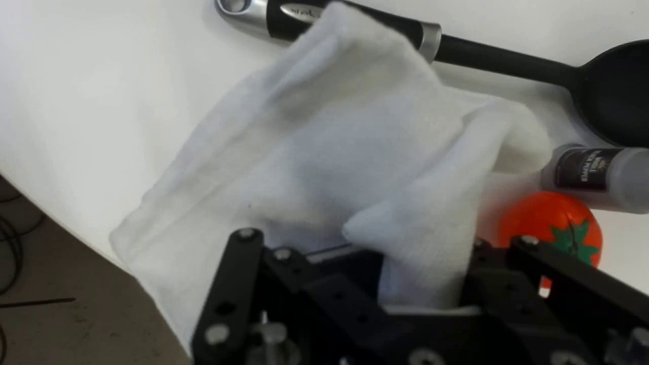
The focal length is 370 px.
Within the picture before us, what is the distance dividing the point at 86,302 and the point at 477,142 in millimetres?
1175

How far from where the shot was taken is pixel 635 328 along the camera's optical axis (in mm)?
93

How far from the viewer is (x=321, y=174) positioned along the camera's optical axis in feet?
0.49

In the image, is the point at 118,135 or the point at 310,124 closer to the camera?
the point at 310,124

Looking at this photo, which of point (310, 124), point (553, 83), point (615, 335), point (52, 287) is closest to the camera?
point (615, 335)

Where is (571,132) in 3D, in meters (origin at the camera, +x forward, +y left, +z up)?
(0.267, -0.177, 0.037)

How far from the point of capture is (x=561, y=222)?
0.21 metres

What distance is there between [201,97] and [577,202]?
234 mm

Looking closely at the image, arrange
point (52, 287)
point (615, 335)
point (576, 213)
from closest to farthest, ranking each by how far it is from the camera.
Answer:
point (615, 335) < point (576, 213) < point (52, 287)

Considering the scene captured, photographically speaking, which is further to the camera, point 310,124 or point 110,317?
point 110,317

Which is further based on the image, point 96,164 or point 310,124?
point 96,164

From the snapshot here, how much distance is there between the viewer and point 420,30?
21.3cm

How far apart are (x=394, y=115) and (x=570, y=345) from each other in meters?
0.08

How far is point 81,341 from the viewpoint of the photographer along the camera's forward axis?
3.326 feet

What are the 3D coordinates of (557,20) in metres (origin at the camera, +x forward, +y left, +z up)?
(0.258, -0.161, 0.113)

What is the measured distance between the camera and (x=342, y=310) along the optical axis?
8.8cm

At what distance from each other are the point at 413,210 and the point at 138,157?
0.18 metres

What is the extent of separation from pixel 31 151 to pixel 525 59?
0.31 m

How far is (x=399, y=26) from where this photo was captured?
212mm

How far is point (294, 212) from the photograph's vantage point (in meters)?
0.16

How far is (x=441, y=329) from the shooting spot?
8.3 cm

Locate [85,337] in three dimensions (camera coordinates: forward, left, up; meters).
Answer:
(1.014, 0.650, -0.420)

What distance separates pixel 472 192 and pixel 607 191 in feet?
0.47
